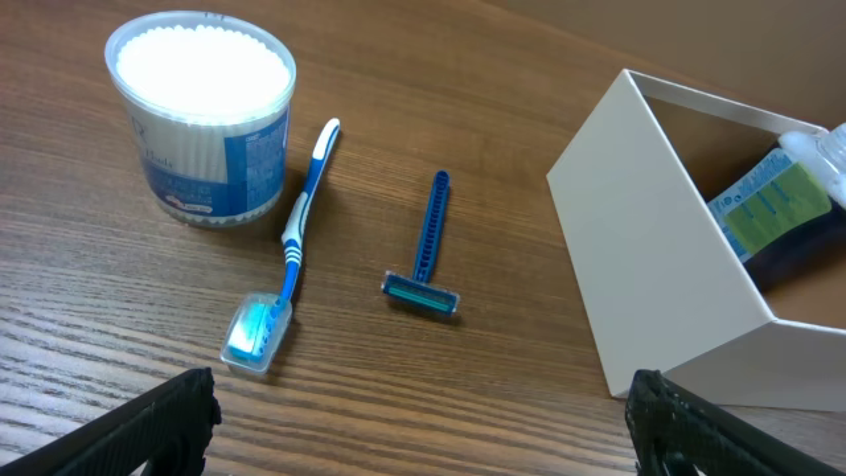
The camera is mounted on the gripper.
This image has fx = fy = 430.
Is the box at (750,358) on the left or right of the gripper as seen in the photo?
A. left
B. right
B
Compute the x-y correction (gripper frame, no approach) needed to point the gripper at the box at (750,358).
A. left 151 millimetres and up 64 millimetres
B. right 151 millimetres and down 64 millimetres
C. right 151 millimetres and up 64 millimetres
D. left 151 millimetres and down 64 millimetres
B
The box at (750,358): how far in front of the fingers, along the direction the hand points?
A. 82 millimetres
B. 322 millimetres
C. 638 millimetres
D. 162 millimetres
A
